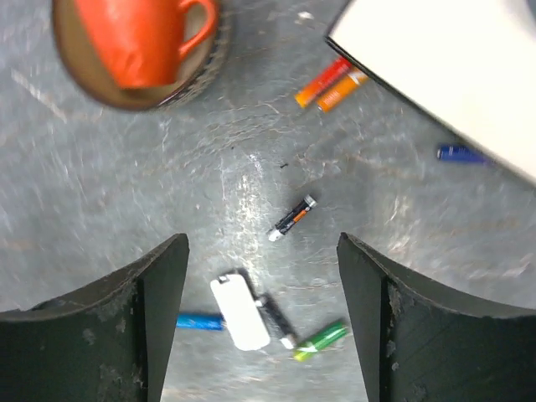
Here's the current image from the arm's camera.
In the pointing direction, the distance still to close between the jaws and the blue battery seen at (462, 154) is 67 mm.
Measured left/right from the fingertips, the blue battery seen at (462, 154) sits 124 mm to the right.
